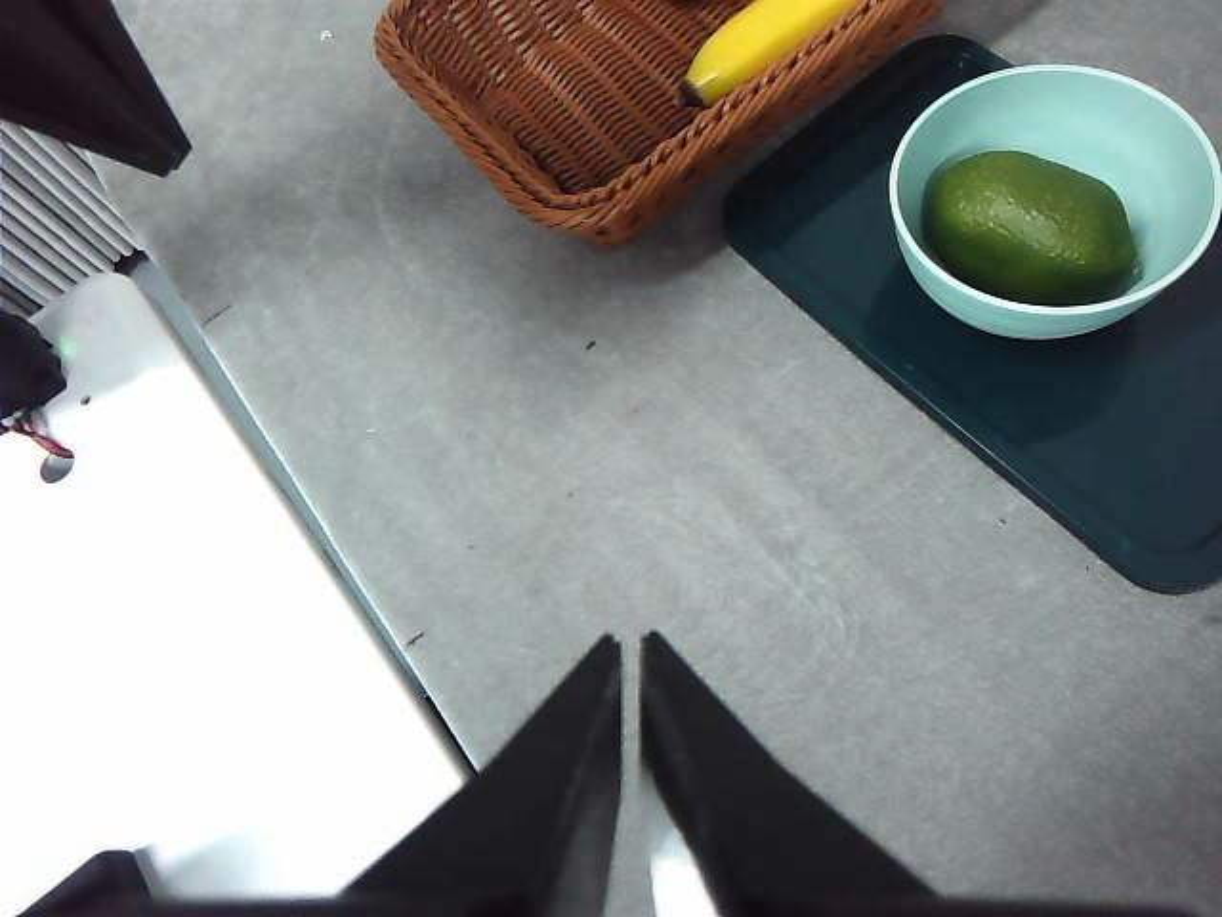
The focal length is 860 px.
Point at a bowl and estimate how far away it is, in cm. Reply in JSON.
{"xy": [1089, 119], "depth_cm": 36.3}
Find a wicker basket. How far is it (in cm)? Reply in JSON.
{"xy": [554, 90], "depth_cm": 47.7}
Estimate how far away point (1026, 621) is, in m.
0.333
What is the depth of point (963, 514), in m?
0.353
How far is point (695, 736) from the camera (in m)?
0.091
